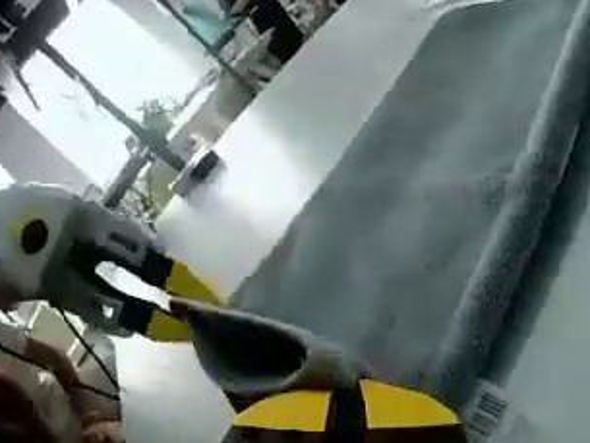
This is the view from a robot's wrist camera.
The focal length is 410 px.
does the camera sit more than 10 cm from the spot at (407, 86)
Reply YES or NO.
YES
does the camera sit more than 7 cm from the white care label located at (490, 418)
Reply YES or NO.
YES
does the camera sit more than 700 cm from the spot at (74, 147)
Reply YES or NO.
NO
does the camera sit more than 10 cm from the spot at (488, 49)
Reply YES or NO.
YES
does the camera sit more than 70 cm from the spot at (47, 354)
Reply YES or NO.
YES
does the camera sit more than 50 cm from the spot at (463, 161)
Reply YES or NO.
NO
